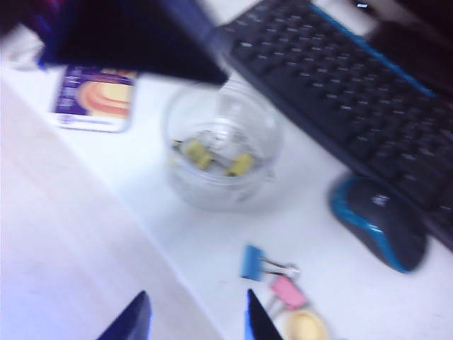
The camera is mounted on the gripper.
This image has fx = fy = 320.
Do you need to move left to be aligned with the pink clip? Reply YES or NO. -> NO.
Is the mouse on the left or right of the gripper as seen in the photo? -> Right.
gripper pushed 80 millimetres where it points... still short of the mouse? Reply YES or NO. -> YES.
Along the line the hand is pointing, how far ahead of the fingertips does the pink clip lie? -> 110 millimetres.
